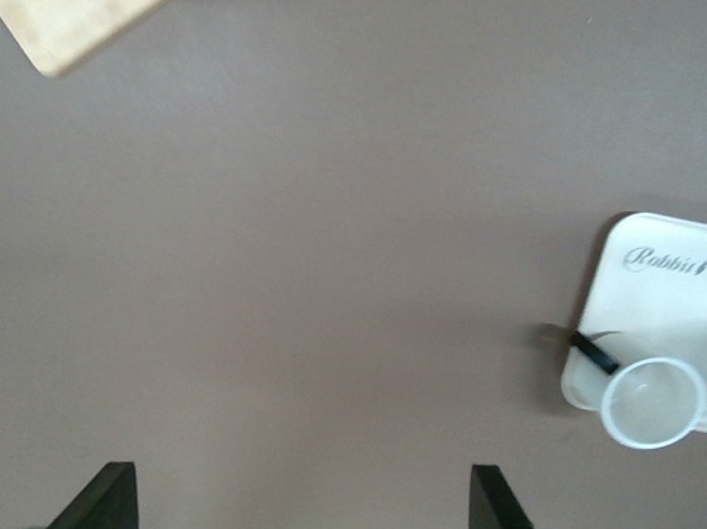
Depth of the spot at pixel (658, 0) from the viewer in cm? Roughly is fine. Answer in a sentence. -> The estimated depth of the spot at pixel (658, 0) from the camera is 54 centimetres.
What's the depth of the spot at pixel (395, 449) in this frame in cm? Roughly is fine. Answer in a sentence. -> The spot at pixel (395, 449) has a depth from the camera of 64 centimetres.
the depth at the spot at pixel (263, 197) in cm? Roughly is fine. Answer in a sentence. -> The image puts the spot at pixel (263, 197) at a depth of 58 centimetres.
